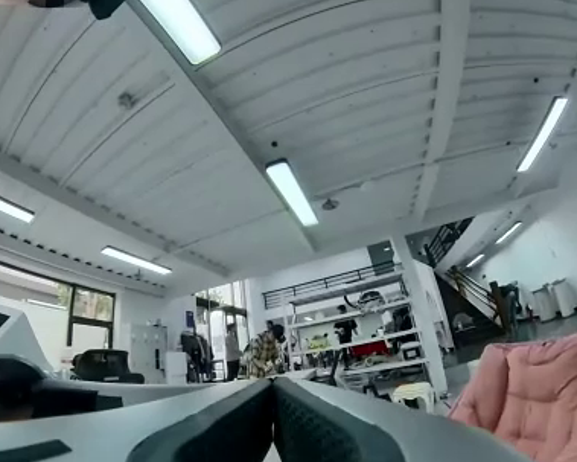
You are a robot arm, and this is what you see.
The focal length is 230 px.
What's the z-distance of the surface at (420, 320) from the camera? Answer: 3.085m
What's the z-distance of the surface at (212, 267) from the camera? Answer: 4.227m
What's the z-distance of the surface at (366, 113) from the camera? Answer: 2.125m
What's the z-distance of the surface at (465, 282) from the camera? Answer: 4.774m
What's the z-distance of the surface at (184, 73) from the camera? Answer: 1.327m
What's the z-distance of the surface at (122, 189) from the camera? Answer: 2.307m
